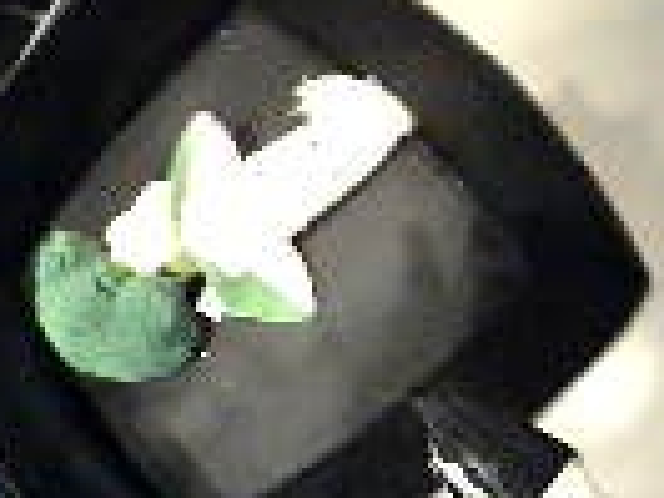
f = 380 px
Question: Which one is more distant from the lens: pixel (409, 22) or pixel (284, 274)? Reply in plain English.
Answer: Pixel (284, 274) is the more distant one.

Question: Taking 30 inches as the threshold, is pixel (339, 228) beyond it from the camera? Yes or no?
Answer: no

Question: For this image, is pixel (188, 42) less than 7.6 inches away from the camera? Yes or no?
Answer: no

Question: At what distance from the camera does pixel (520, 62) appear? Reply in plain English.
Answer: 12.1 inches from the camera.

